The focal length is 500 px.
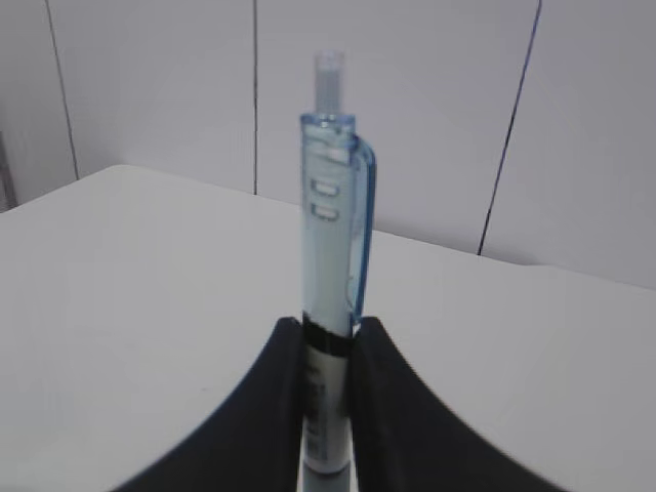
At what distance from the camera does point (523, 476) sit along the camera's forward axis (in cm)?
6.2

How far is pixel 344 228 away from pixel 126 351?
510 mm

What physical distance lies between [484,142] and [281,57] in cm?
33.8

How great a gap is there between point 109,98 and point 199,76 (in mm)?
211

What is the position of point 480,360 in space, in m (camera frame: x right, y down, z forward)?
(0.171, 0.153, 0.574)

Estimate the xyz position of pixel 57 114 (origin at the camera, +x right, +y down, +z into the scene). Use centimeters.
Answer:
(-54.1, -22.2, 100.9)

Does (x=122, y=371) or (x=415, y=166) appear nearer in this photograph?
(x=122, y=371)

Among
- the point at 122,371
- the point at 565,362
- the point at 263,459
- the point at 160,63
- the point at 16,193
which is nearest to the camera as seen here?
the point at 263,459

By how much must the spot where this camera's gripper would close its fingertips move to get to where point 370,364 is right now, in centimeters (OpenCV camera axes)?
(0.9, 0.0, -2.8)

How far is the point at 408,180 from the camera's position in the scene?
0.804m

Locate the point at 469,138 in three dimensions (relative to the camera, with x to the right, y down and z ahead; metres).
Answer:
(0.206, -0.128, 0.744)

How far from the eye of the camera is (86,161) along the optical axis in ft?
3.402

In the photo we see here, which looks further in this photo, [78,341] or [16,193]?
[16,193]

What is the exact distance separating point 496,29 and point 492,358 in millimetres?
425

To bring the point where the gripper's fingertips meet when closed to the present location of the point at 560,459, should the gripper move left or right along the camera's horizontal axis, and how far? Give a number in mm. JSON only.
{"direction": "right", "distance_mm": 211}

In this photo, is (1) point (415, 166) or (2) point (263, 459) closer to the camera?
(2) point (263, 459)

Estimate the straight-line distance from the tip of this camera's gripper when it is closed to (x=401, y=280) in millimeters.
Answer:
599

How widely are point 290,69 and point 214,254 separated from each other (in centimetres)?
31.4

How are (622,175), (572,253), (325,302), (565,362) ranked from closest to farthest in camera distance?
(325,302) < (565,362) < (622,175) < (572,253)

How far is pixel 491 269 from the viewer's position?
759mm

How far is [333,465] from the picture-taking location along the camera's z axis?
11.6 centimetres

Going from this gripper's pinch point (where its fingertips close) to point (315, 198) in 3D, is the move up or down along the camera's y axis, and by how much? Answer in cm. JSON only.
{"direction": "up", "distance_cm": 3.1}

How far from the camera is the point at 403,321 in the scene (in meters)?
0.626

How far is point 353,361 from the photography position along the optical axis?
0.105 meters

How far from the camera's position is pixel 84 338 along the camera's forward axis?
1.812 feet

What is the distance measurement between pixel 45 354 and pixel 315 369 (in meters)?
0.521

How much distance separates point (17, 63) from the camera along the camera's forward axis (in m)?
0.988
